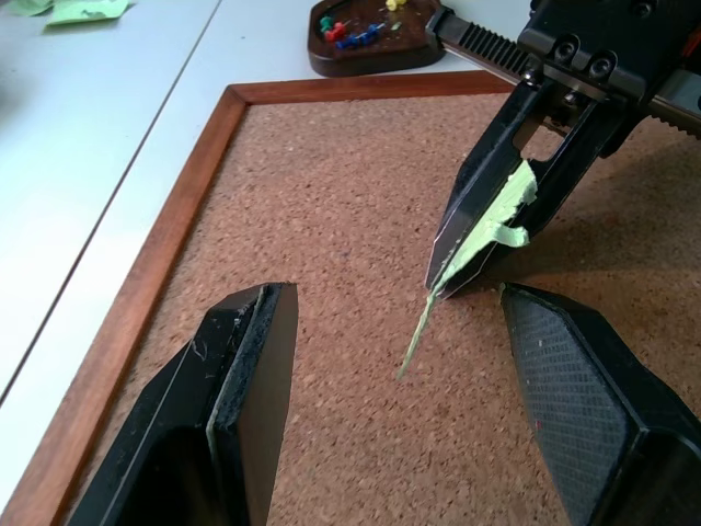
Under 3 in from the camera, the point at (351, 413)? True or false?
false
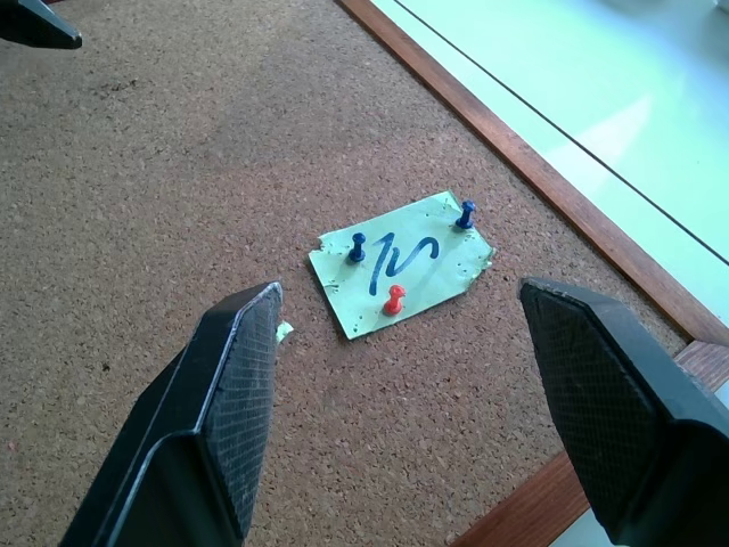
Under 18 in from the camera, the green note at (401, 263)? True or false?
true
